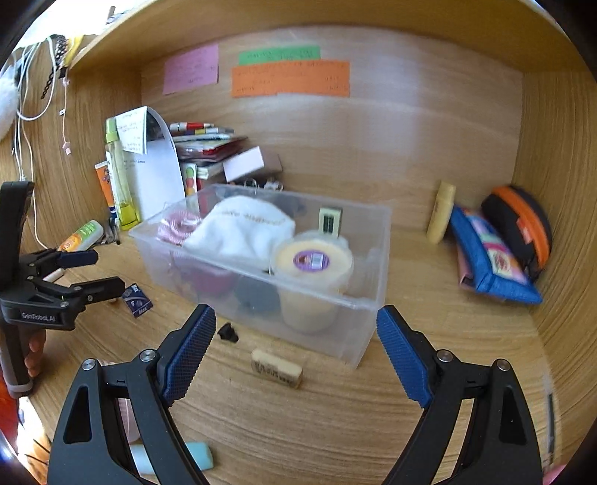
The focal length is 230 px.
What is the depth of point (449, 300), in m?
0.222
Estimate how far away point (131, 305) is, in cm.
20.0
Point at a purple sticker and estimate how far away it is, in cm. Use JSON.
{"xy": [312, 260], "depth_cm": 17.9}
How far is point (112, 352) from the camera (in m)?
0.152
